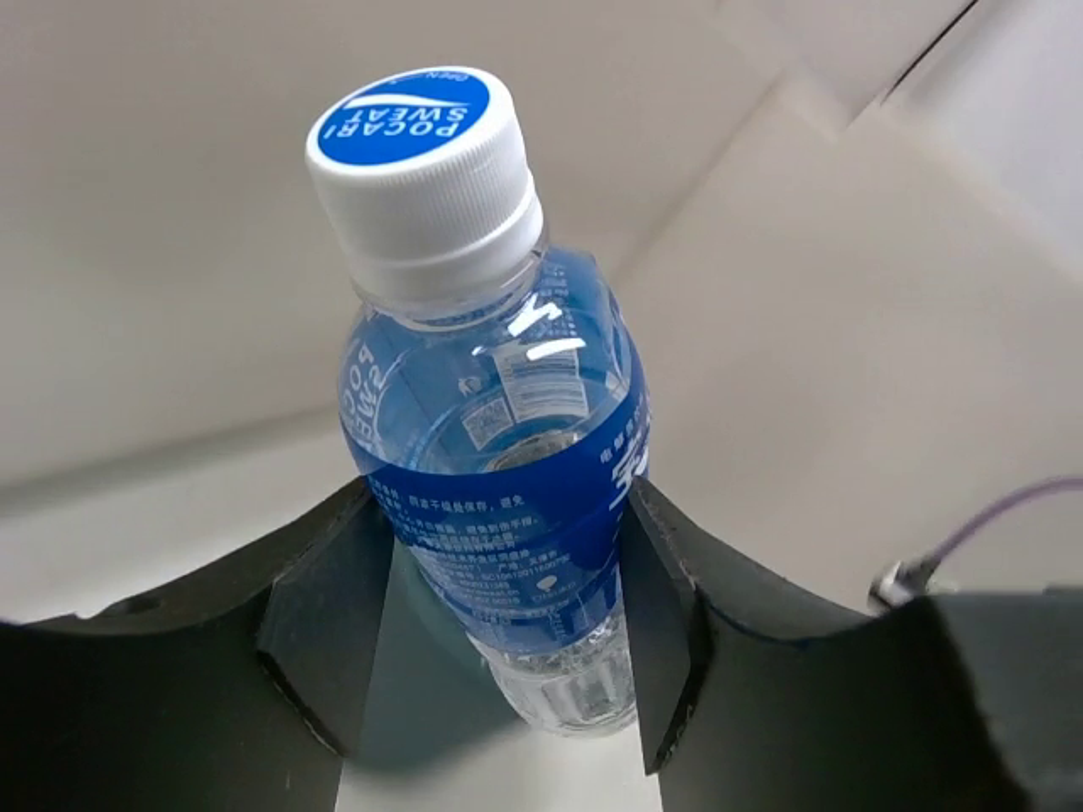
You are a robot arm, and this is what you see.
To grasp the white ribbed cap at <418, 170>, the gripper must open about 2.9 cm.
